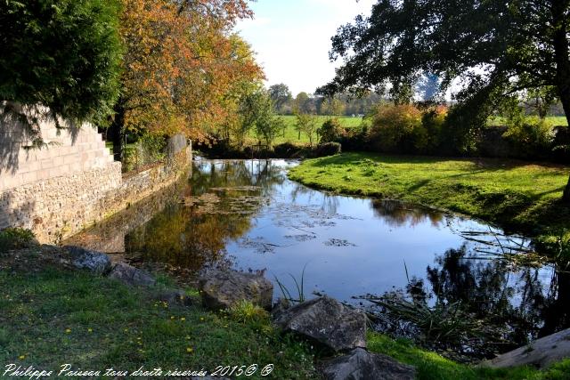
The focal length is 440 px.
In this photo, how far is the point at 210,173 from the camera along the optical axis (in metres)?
31.3

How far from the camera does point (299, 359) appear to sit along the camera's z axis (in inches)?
206

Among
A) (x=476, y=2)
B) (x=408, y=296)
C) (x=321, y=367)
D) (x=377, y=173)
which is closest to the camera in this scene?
(x=321, y=367)

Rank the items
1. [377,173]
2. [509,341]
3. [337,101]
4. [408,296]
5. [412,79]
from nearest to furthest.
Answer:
[509,341] → [408,296] → [412,79] → [377,173] → [337,101]

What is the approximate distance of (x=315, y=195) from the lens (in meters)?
22.7

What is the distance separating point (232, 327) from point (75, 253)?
4.61 m

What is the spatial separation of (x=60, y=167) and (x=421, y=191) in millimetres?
15496

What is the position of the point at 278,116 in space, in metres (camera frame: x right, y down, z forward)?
(-0.70, -7.74, 46.22)

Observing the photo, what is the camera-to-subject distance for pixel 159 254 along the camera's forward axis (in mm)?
12398

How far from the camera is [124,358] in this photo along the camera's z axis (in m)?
4.75

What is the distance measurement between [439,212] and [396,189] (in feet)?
13.4

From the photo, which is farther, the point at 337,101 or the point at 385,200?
the point at 337,101

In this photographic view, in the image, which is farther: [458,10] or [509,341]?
[458,10]

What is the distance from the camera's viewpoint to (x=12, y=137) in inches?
427

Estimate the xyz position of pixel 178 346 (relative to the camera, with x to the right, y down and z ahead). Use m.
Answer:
(-1.22, 1.79, 5.04)

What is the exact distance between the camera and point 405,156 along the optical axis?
34.1 metres

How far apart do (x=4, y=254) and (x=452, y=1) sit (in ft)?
41.8

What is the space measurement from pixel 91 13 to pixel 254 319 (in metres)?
8.48

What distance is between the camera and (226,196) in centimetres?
2222

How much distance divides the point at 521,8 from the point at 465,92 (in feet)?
9.63

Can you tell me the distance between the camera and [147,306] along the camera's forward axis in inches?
250

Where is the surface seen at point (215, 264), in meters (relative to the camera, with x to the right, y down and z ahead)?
(-1.83, 1.98, 11.70)

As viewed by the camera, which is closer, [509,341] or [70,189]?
[509,341]
